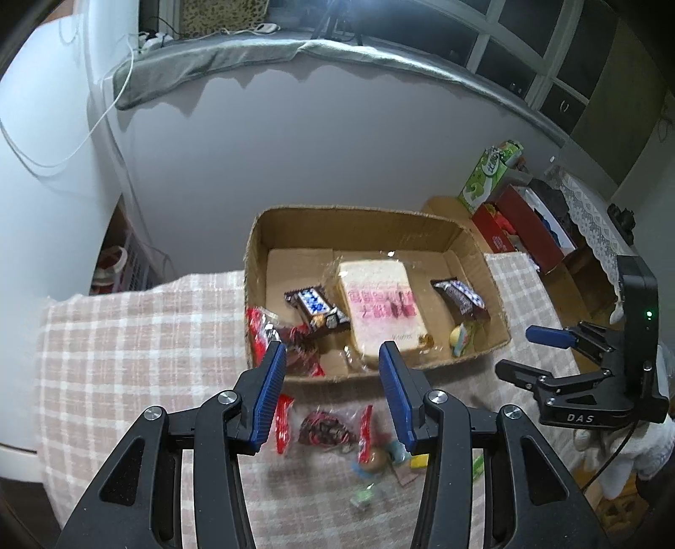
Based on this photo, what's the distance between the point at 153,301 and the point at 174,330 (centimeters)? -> 4.4 cm
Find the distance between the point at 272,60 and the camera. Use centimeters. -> 36.9 cm
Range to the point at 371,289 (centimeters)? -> 25.2 cm
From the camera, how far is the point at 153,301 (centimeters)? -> 23.9 cm
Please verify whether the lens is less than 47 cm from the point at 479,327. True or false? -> true
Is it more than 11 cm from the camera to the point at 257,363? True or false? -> true
